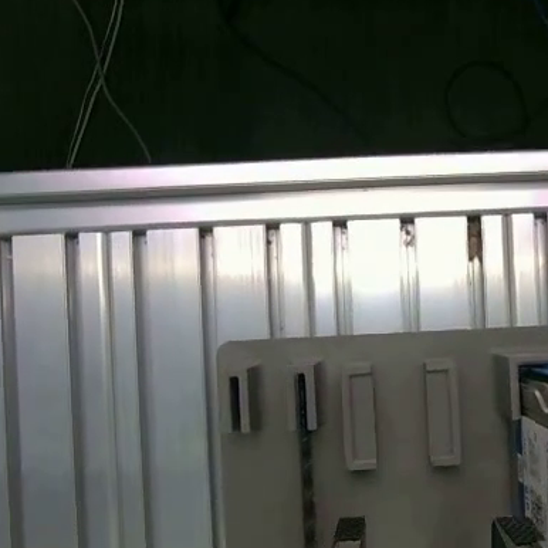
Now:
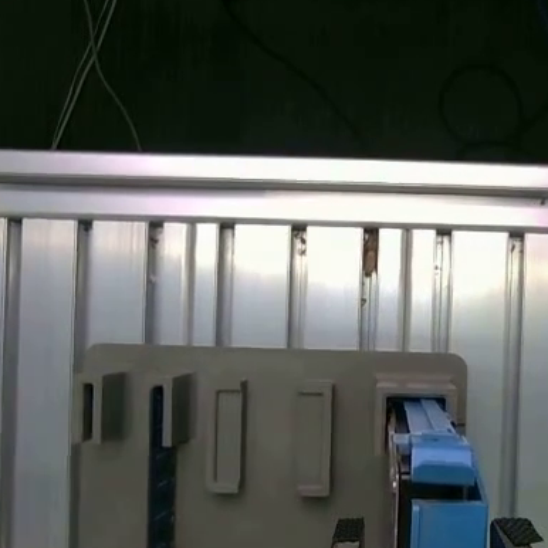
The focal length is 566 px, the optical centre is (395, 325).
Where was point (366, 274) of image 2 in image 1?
[470, 259]
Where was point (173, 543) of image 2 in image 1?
[316, 521]
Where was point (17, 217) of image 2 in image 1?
[141, 230]
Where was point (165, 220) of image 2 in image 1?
[281, 222]
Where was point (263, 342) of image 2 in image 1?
[383, 329]
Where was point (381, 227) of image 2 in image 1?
[483, 214]
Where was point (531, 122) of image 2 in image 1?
[535, 115]
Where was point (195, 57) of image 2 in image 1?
[201, 74]
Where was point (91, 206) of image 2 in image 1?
[210, 214]
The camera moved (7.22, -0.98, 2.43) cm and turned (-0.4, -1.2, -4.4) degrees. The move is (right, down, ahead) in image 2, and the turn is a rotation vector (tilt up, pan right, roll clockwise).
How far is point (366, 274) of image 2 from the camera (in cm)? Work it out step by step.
Same point in image 1: (470, 259)
Lens distortion: small
Without the rotation = (470, 259) rotated by (0.4, 1.2, 4.4) degrees = (487, 261)
Shift in x = 487 - 366 = 121 px
Pixels from centre = 487 - 395 = 92 px
Depth = (focal length * move right - pixels from centre * move ahead) / shift = (566 * 7.22 - 92 * 2.43) / 121 = (4086.52 - 223.56) / 121 = 3862.96 / 121 = 31.9 cm
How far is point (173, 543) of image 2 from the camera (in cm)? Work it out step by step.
Same point in image 1: (316, 521)
Lens distortion: small
Without the rotation = (316, 521) rotated by (0.4, 1.2, 4.4) degrees = (314, 510)
Shift in x = 314 - 173 = 141 px
Pixels from centre = 314 - 395 = -81 px
Depth = (focal length * move right - pixels from centre * move ahead) / shift = (566 * 7.22 - (-81) * 2.43) / 141 = (4086.52 - (-196.83)) / 141 = 4283.35 / 141 = 30.4 cm
